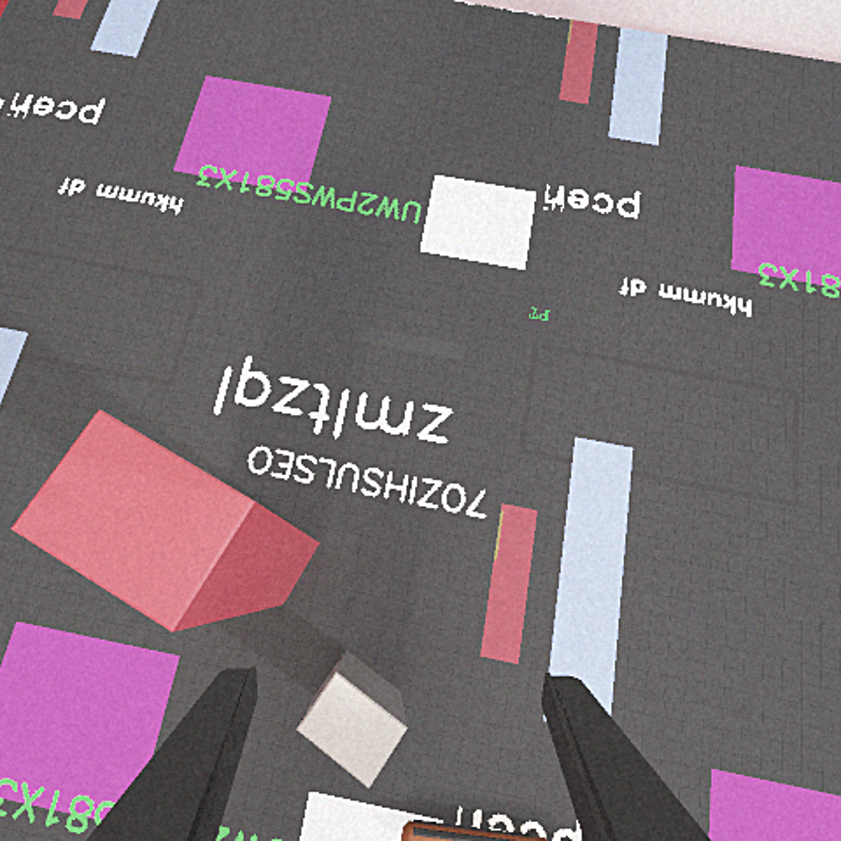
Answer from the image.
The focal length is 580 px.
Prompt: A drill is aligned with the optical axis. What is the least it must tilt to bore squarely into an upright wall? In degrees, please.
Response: 74

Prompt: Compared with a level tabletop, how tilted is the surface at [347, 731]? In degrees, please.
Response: 0

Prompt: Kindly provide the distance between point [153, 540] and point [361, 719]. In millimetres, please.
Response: 126

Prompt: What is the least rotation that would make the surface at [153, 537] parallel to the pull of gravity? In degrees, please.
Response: 90

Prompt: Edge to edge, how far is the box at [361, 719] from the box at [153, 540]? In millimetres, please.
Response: 41

